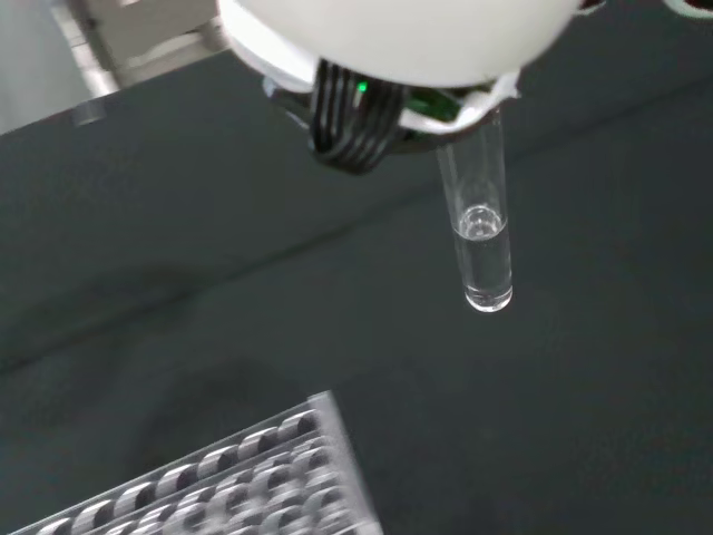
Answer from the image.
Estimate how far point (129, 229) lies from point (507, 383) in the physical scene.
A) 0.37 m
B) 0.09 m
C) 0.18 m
A)
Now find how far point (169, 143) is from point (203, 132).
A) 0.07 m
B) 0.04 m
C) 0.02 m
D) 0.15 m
B)
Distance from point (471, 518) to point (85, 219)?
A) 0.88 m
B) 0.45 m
B)
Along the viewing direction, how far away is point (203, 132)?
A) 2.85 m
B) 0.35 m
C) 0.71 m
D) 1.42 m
C)
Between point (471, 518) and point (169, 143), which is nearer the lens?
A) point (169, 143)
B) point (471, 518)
B)
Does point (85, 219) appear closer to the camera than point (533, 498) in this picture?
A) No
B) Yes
A)
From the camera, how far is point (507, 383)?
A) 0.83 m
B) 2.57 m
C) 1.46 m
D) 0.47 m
D)
